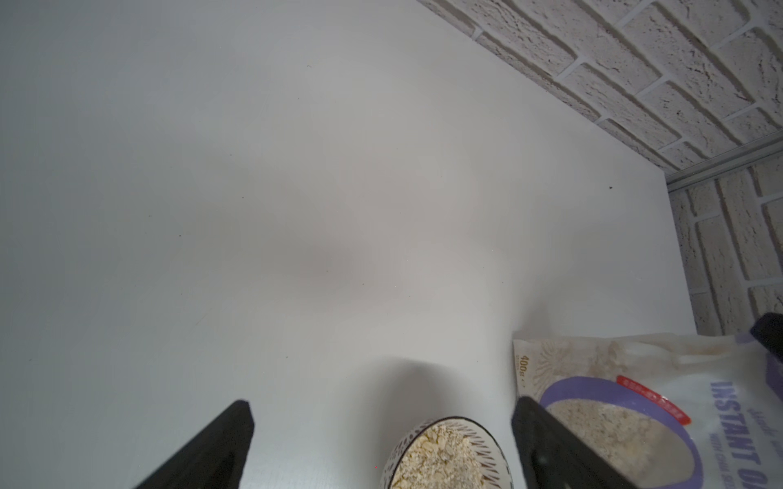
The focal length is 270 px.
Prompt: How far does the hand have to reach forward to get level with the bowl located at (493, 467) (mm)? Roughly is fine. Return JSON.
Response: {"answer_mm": 63}

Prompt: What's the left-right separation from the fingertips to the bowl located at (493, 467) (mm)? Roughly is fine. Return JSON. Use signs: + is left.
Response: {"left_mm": -88}

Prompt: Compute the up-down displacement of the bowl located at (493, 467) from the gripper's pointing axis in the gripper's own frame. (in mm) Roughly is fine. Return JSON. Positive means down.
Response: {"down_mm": 163}

